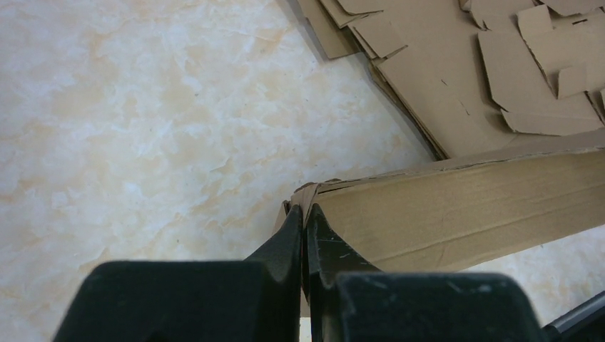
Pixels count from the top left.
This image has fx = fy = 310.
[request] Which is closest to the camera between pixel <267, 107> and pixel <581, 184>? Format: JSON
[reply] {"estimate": "pixel <581, 184>"}
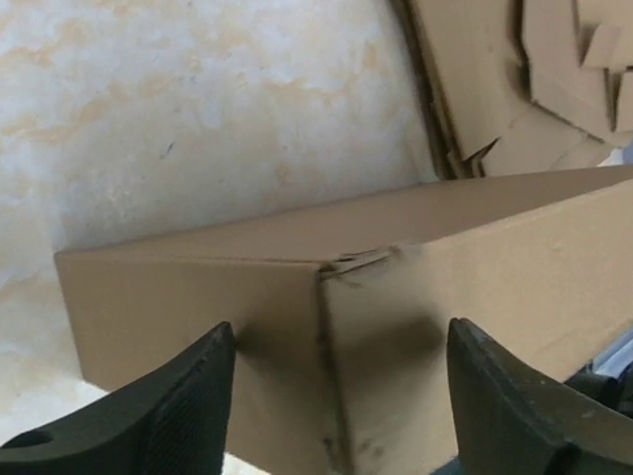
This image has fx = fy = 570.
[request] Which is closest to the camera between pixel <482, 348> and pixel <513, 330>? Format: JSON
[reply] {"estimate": "pixel <482, 348>"}
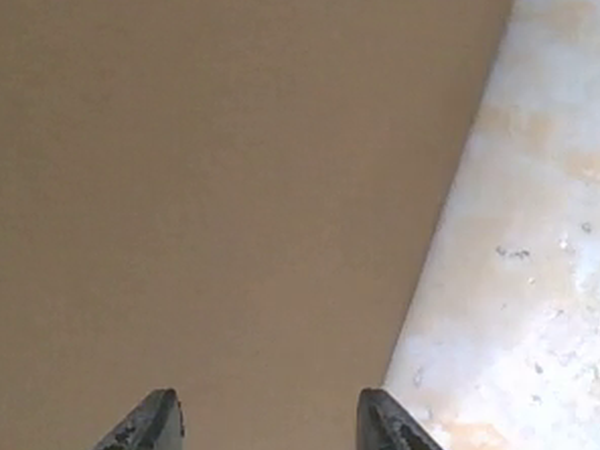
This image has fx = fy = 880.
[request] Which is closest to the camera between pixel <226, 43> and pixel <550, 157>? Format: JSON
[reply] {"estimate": "pixel <226, 43>"}
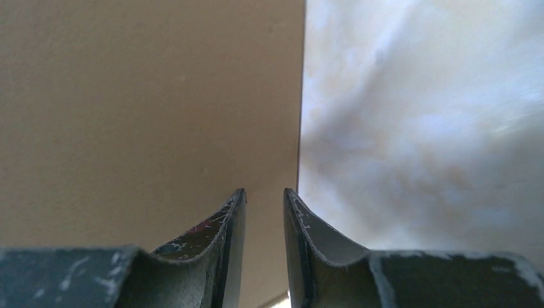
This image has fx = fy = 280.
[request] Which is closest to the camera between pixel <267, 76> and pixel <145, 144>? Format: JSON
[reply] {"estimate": "pixel <145, 144>"}
